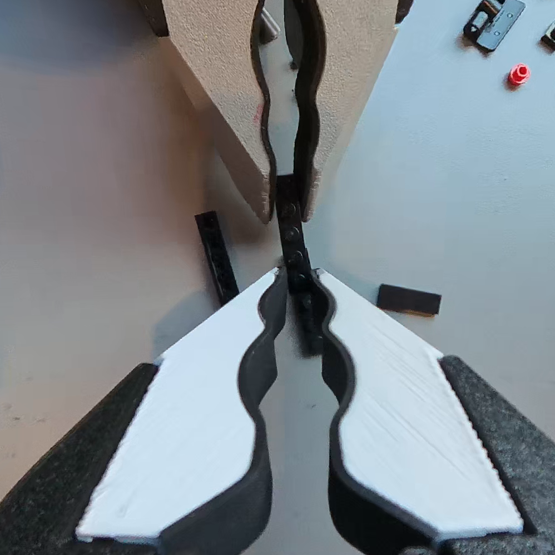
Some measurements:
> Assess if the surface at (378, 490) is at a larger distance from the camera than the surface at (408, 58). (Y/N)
N
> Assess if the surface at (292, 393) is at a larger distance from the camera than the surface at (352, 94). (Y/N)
Y
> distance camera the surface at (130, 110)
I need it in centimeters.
The surface at (130, 110) sits about 18.0 cm away.
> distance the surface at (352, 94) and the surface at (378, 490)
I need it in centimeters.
I get 10.9 cm.
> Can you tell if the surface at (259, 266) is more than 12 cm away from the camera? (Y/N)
Y
